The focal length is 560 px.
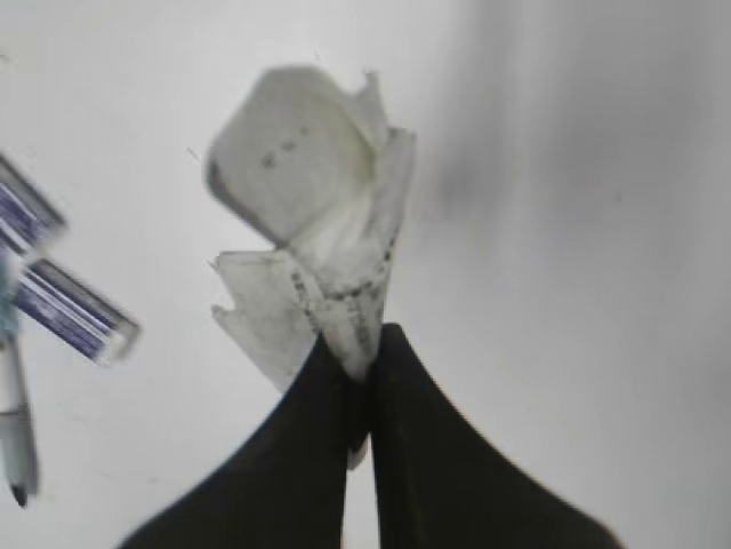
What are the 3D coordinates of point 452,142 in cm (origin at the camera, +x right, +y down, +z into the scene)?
(3.0, -3.9, 19.5)

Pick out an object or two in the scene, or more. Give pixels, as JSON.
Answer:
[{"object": "waste paper", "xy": [314, 216]}]

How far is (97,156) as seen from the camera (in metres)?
0.206

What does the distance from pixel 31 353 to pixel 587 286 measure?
9.19 inches

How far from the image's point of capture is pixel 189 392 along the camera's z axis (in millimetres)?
248

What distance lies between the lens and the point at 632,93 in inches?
7.25

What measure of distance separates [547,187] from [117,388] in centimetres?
20.0

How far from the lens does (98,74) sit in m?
0.193

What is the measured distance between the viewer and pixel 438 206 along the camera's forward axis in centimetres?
20.6

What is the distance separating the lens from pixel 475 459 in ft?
0.239

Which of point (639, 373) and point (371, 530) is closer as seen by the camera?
point (639, 373)

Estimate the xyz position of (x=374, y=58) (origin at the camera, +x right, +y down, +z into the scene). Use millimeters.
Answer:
(2, -64, 185)

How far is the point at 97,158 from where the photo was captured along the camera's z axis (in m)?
0.206

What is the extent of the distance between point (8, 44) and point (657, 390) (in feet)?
0.895

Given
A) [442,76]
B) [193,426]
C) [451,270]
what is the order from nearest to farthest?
[442,76]
[451,270]
[193,426]

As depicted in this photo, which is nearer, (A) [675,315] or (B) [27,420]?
(A) [675,315]

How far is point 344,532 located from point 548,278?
159 mm

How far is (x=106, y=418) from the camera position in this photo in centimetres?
25.6
